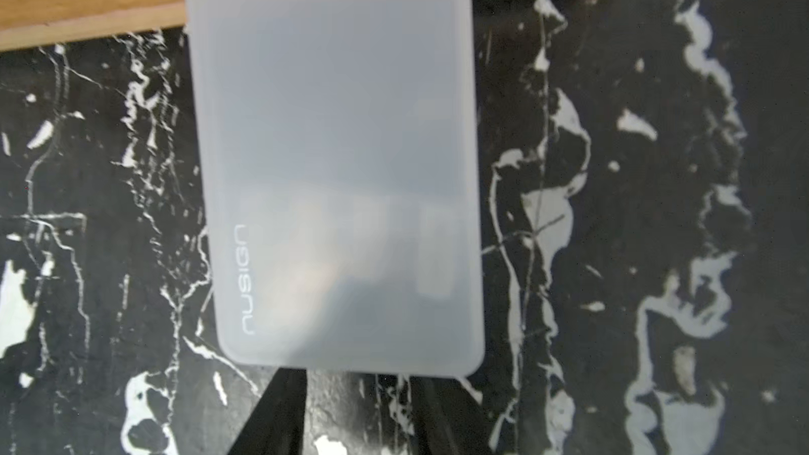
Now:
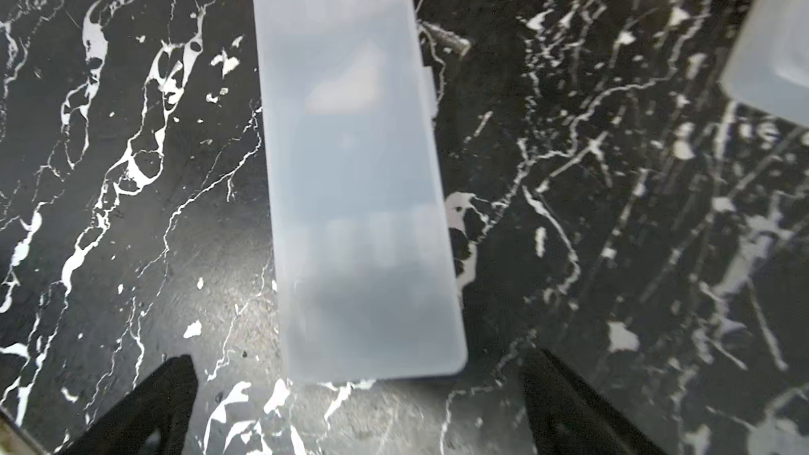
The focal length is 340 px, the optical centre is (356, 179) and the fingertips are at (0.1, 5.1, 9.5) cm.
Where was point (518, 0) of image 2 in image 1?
[106, 146]
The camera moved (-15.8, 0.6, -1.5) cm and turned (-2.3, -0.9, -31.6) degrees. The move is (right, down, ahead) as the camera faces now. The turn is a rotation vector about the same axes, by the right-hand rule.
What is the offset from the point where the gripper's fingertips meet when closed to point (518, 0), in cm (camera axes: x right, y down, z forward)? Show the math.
Match in image 1: (106, 146)
Lens distortion: small
Corrected for the turn = (106, 146) rotated by (2.3, 0.9, 31.6) degrees = (169, 8)
Shift in x = 169 - 518 = -349 px
Pixels from centre = 169 - 356 = -187 px
Depth = (focal length * move right - pixels from centre * move ahead) / shift = (340 * (-15.8) - (-187) * (-1.5)) / (-349) = (-5372 - 280.5) / (-349) = -5652.5 / (-349) = 16.2 cm
Right of the camera ~ 7.7 cm
Down from the camera ~ -7.9 cm
From the fingertips = (right, down, depth) - fingertips = (7.7, -7.9, 16.2) - (0.1, 5.1, 9.5) = (7.6, -13.0, 6.7) cm
If I closed now, would that point be between the fingertips? no
